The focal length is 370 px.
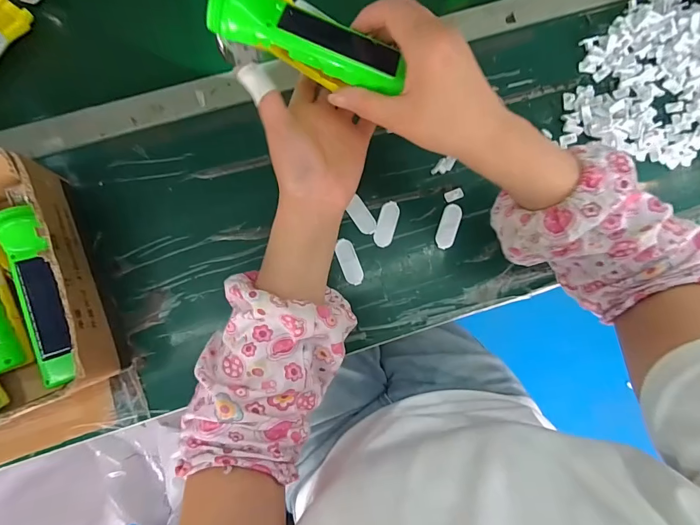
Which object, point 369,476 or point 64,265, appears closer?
point 369,476

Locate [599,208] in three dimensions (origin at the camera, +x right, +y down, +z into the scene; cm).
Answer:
(18.5, -4.0, 27.4)

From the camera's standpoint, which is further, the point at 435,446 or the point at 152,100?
the point at 152,100

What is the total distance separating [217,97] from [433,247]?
0.292 metres

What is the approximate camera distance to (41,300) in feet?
1.095

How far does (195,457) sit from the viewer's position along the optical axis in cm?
28.7

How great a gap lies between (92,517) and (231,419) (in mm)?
871

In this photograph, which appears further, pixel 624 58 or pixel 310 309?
pixel 624 58

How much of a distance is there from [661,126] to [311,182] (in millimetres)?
430

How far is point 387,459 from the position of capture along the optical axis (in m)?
0.288

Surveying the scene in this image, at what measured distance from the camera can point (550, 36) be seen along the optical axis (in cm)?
44.4

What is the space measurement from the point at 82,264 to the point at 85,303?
0.041 metres

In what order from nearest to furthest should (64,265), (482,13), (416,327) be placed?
1. (64,265)
2. (416,327)
3. (482,13)

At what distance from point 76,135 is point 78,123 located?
1.4cm

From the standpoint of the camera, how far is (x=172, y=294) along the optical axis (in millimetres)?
385

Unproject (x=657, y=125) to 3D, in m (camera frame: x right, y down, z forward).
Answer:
(0.356, -0.158, 0.429)

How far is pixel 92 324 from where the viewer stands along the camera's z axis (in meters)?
0.320

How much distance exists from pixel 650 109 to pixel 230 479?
57.4cm

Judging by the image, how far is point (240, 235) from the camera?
15.47 inches

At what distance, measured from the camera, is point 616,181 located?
0.280 m

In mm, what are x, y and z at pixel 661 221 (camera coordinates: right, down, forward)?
(246, -32, 292)

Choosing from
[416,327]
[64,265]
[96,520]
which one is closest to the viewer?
[64,265]

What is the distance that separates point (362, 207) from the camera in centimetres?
40.3
